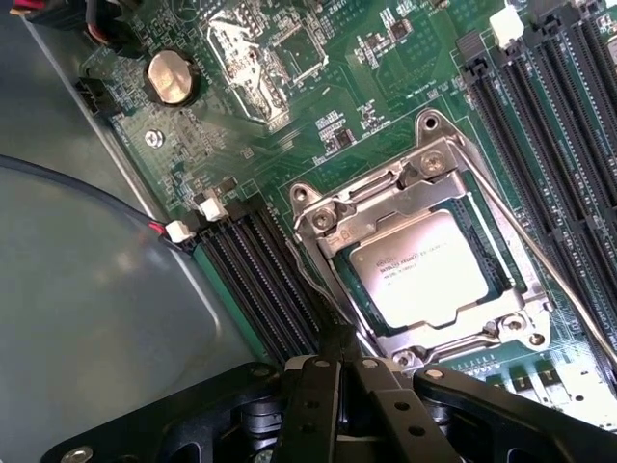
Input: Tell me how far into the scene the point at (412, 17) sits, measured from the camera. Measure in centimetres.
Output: 12.8 centimetres
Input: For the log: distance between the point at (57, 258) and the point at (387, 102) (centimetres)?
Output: 12.8 centimetres
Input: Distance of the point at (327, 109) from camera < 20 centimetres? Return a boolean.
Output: True
